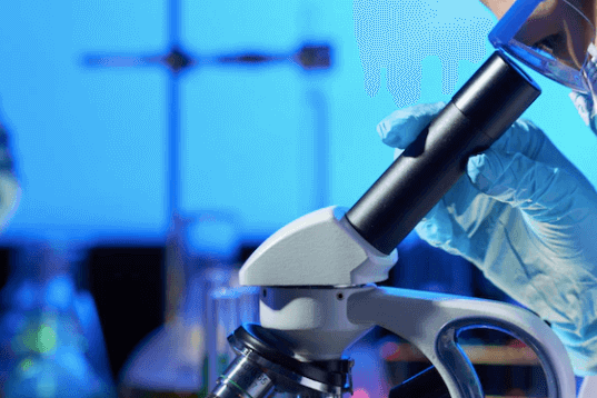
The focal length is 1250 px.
Point column 305, row 315 from the blue latex glove at column 548, row 244, distance?
Answer:
approx. 172 millimetres
The glass flask at column 49, row 390 from the eyepiece tube at column 443, row 152, distance?
Answer:
approx. 427 millimetres
Point column 585, row 325 from point column 345, row 307, distance?
Answer:
approx. 194 millimetres
